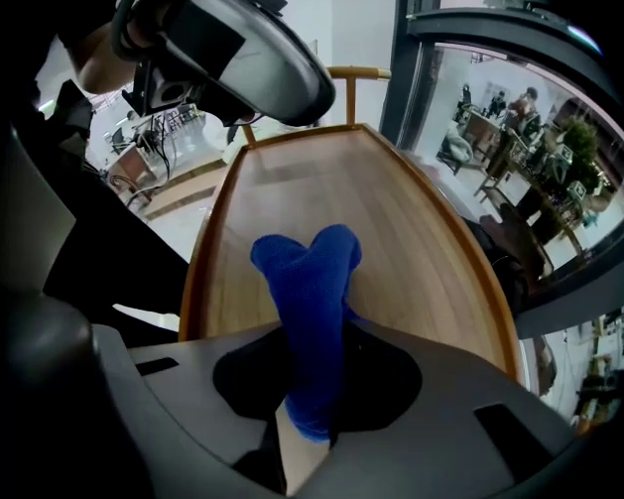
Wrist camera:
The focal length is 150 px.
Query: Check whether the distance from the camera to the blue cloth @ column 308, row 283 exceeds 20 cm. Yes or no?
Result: No
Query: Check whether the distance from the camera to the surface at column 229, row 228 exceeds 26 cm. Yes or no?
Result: No
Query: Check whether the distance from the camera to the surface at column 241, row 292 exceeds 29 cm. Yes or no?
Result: No
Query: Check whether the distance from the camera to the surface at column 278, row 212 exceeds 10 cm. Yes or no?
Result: Yes
